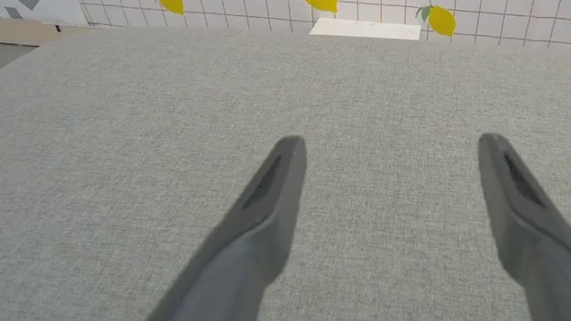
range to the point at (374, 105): 11 in
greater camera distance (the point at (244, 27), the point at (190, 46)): the point at (244, 27)
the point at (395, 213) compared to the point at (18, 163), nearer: the point at (395, 213)
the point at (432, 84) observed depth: 12 in
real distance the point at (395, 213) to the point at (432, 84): 5 in
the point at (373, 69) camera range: 13 in
